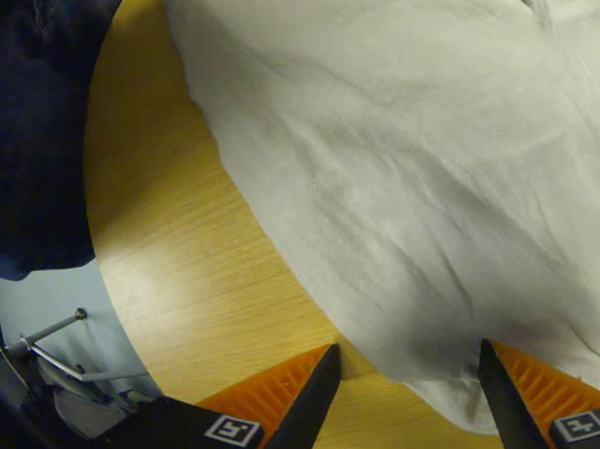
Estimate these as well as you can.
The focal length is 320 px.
1. Depth to the point at (342,287), please. Use centimetres. Reply in plain English.
15.5 centimeters from the camera.
2. How far back from the lens is the point at (343,259)? Use centimetres. Reply in plain English.
It's roughly 15.4 centimeters from the lens.
3. Can you measure the point at (402,20) to the point at (342,287)? Use centimetres. Reply in plain English.
Best guess: 18.9 centimeters.
4. Give me the range from the camera to the point at (550,147). Use centimetres. Reply in plain English.
Looks like 12.4 centimeters.
